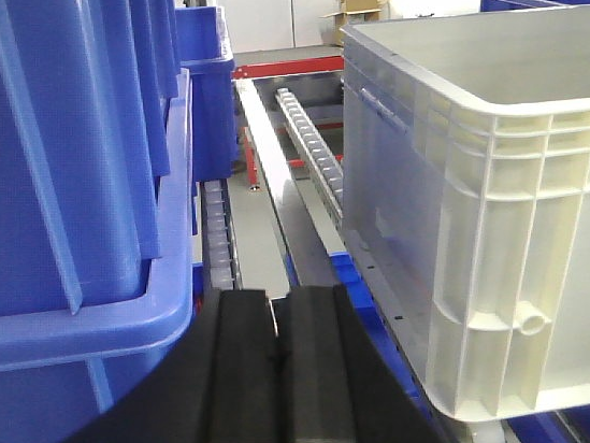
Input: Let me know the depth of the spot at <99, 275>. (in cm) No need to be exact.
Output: 21 cm, roughly.
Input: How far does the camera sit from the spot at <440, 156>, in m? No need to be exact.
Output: 0.31 m or so.
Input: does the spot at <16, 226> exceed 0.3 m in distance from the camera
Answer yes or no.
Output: No
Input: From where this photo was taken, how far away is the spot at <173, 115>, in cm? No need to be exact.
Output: The depth is 44 cm.
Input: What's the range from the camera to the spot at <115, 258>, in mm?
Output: About 212 mm from the camera.
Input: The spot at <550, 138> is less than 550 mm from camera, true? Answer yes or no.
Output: Yes
